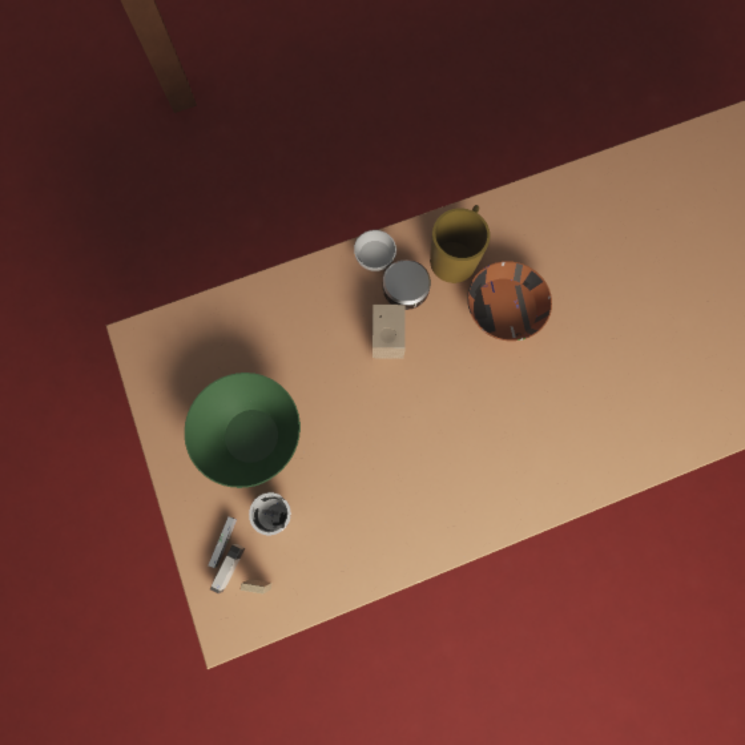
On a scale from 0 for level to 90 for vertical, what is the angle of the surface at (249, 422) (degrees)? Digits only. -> 0
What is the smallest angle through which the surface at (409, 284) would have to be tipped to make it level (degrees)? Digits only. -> 0
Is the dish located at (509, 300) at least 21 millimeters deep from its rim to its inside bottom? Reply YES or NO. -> YES
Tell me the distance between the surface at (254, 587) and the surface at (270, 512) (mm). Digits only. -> 129
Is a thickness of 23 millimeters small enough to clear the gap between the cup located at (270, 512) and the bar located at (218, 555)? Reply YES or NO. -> YES
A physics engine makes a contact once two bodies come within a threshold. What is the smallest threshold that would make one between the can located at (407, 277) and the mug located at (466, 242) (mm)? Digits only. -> 15
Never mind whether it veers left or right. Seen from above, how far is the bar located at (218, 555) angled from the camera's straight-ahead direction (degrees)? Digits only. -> 20
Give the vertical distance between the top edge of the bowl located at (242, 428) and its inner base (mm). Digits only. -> 75
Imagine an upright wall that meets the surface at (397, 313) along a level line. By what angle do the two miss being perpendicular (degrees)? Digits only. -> 0
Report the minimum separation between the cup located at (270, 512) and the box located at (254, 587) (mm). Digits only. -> 74
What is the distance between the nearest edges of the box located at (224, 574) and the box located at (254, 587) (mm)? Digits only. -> 30
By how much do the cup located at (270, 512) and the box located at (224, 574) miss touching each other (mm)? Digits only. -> 45
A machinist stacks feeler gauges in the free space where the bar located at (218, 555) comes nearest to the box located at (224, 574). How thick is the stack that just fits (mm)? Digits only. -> 11
